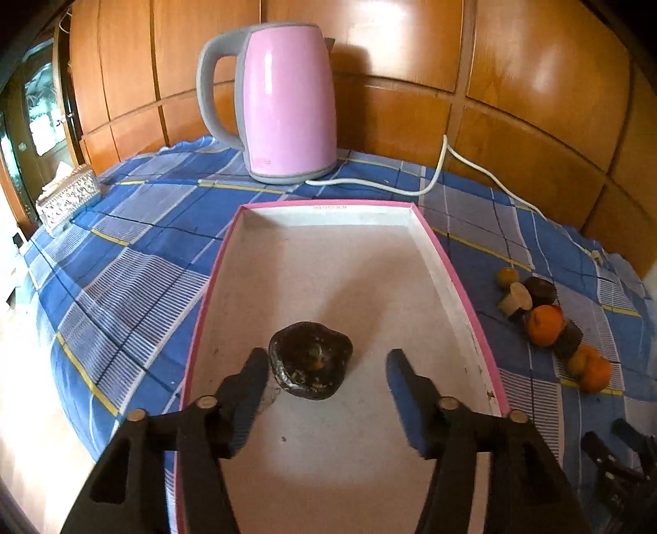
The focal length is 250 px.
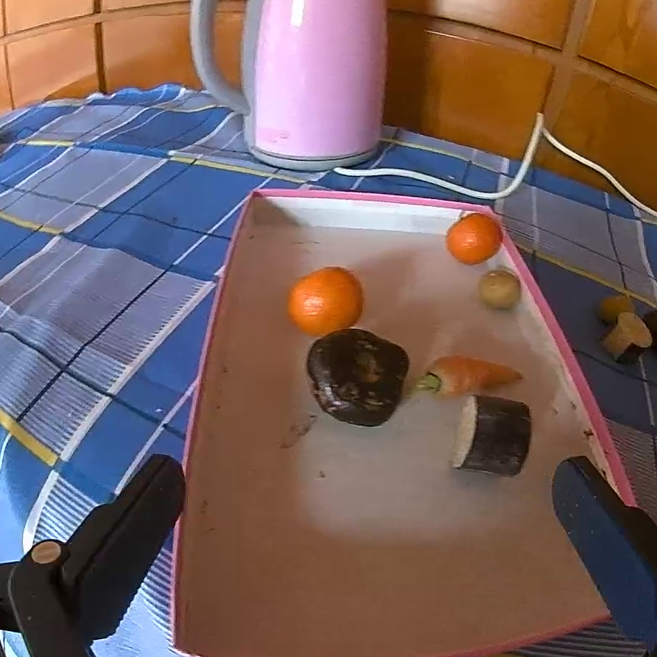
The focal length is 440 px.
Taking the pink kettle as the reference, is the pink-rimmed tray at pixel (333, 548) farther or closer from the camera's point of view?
closer
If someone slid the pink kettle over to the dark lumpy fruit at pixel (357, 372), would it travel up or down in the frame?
down
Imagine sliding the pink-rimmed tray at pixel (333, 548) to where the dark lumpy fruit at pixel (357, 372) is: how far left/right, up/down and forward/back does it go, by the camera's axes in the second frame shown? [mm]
right: 9 mm; up: 69 mm; forward: 35 mm
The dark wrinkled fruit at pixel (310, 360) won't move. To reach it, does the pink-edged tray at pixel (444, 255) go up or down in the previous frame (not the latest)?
down
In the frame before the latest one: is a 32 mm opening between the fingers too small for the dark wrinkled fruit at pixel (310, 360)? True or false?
true
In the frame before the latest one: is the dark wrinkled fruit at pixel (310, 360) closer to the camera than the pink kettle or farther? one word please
closer
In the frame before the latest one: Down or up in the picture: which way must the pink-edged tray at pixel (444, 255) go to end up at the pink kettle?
up
